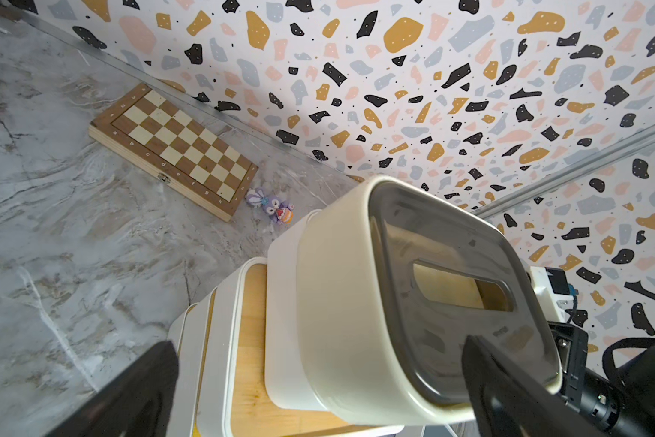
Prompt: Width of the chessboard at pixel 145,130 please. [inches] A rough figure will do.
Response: Around 5 inches across.

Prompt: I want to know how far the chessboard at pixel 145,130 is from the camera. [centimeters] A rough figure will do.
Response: Estimated at 46 centimeters.

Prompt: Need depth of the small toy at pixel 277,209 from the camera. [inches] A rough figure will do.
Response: The camera is 22 inches from the small toy at pixel 277,209.

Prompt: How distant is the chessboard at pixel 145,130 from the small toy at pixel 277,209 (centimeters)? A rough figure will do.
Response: I'd say 25 centimeters.

